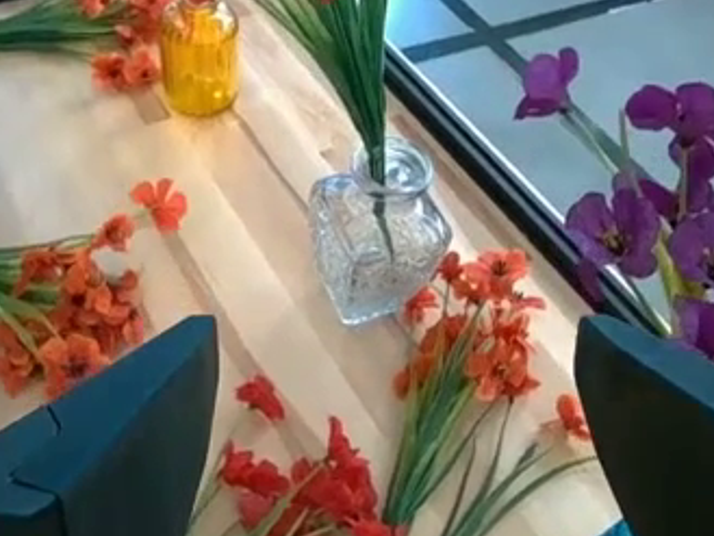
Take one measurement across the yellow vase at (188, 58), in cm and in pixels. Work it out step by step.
Real size ≈ 6.0 cm
Endpoints: (161, 58), (237, 58)
Apparent size = 237 - 161 = 76 px
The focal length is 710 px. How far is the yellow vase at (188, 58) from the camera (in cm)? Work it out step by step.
Depth = focal length · real size / apparent size = 710 · 6.0 / 76 = 56.1 cm
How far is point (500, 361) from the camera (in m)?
0.416
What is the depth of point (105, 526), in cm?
6.7
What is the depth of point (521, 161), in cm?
186.5
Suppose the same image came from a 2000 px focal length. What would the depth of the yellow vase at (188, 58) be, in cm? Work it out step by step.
Depth = focal length · real size / apparent size = 2000 · 6.0 / 76 = 157.9 cm
